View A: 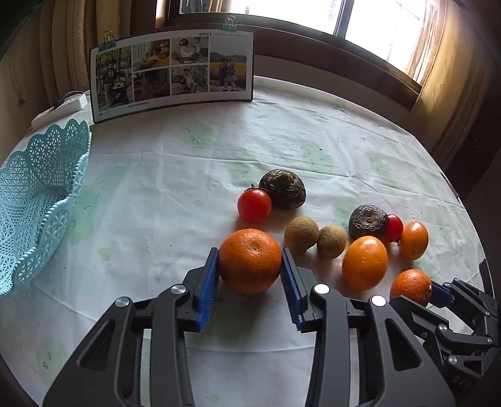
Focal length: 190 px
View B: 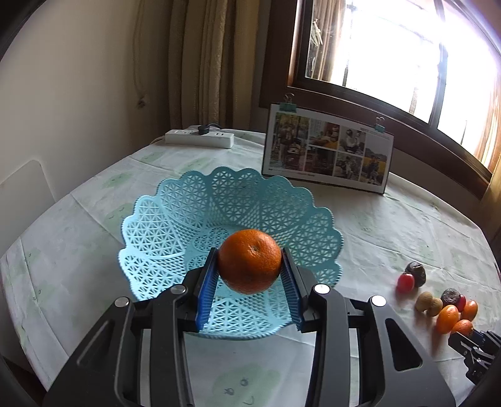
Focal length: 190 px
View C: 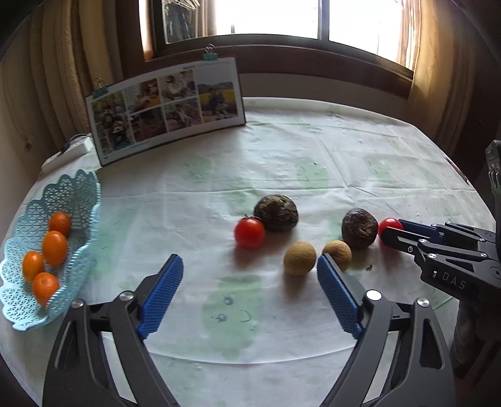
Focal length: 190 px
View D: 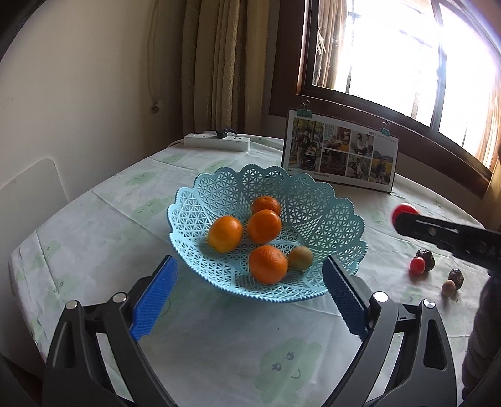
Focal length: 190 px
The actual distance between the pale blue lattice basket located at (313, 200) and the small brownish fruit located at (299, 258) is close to 105 millimeters.
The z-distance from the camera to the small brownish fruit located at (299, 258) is 189 millimeters.
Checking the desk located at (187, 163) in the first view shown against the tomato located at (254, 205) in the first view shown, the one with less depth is the tomato.
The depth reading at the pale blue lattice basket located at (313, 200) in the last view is 265 millimeters.
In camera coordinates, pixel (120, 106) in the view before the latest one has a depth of 248 millimeters.
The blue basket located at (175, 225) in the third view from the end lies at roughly 220 millimeters from the camera.
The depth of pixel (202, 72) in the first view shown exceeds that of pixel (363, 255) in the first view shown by 147 millimeters.
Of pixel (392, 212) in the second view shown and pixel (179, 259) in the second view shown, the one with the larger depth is pixel (392, 212) in the second view shown.
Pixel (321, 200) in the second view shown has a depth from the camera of 323 millimeters.
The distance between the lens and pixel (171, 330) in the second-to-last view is 115 millimeters.
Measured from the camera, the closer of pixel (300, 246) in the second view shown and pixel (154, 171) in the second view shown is pixel (300, 246) in the second view shown.
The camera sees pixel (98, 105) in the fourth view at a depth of 433 millimeters.
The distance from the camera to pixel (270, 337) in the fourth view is 139 millimeters.
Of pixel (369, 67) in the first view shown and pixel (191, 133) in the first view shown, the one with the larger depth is pixel (369, 67) in the first view shown.
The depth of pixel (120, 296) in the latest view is 65 millimeters.
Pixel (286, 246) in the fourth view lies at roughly 229 millimeters from the camera.
